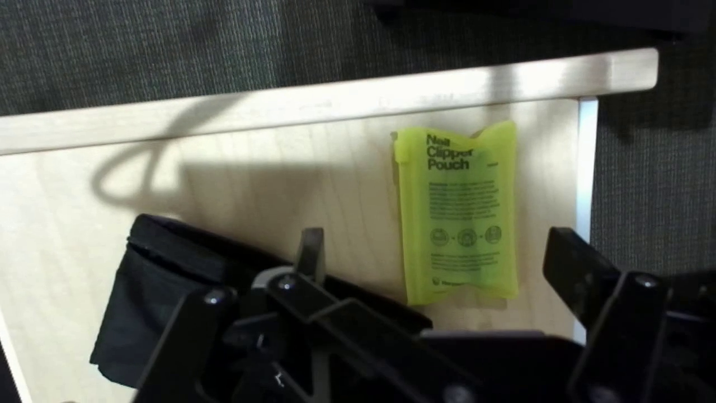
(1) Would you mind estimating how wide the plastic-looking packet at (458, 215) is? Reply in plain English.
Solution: It's about 58 mm across.
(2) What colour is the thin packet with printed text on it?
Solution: The packet is a translucent yellow-green.
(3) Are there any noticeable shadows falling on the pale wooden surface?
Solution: Yes, there are clear shadows on the wood, including a curved, loop-like one on the left.
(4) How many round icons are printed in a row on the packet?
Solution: Three icons.
